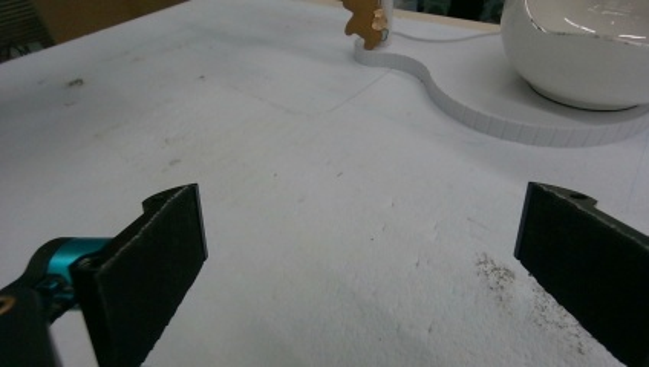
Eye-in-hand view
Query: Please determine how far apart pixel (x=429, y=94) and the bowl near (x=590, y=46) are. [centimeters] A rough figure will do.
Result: 11
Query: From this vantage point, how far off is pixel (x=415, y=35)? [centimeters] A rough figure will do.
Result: 38
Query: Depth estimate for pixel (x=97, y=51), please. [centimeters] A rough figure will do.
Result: 46
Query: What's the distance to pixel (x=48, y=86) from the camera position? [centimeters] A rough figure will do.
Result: 38
